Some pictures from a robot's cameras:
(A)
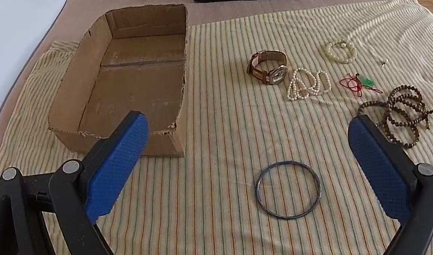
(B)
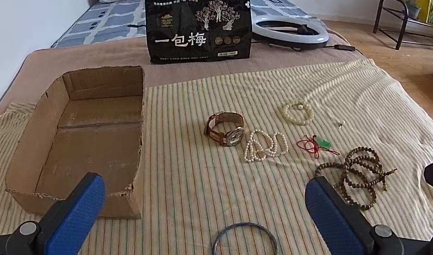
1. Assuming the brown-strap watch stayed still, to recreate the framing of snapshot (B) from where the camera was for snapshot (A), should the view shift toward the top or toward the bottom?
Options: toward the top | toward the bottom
toward the top
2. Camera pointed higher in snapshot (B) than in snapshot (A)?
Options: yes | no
yes
